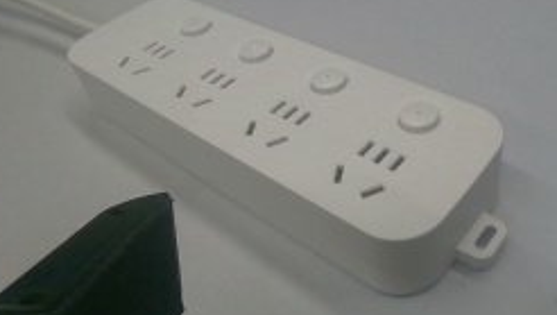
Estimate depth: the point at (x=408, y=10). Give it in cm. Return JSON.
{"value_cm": 28.1}
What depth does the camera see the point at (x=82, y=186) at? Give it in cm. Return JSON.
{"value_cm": 22.5}
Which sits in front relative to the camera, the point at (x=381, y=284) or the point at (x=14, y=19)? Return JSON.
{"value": "point at (x=381, y=284)"}
